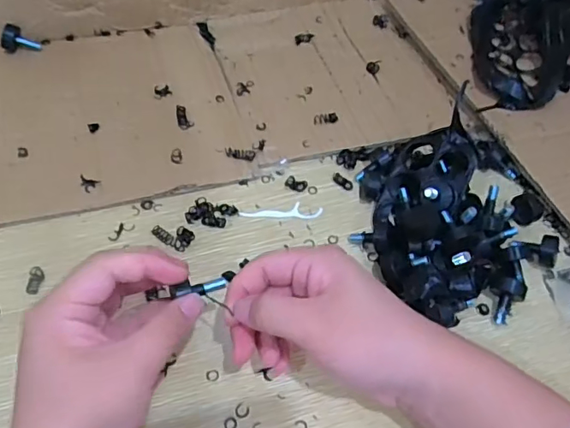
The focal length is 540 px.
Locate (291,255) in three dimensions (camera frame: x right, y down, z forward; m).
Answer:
(0.004, 0.025, 0.323)

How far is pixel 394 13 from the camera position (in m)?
0.613

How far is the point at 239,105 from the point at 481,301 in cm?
27.8

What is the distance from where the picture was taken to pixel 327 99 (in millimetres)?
522

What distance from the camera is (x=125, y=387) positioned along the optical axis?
10.19 inches

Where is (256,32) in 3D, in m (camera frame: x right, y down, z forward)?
(-0.031, -0.199, 0.588)

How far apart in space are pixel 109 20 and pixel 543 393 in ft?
1.682

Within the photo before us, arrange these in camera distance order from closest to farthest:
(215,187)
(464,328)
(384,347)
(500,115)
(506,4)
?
(384,347) → (464,328) → (215,187) → (500,115) → (506,4)

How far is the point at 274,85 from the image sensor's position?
53.5cm

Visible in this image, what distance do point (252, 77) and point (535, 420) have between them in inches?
15.53

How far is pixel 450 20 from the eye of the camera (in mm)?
607

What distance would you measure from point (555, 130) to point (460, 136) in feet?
0.441

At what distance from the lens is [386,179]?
443mm

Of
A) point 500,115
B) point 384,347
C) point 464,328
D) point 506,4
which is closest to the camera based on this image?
point 384,347

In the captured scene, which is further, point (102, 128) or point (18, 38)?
point (18, 38)

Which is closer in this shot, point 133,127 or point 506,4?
point 133,127

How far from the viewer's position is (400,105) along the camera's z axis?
0.527 meters

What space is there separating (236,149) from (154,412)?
0.230m

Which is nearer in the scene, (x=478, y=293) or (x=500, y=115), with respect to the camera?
(x=478, y=293)

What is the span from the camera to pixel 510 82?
19.98 inches

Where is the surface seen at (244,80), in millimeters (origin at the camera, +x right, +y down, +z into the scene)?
(-41, -133, 536)

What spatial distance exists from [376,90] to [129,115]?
9.51 inches

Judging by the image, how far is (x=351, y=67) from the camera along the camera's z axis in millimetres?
559
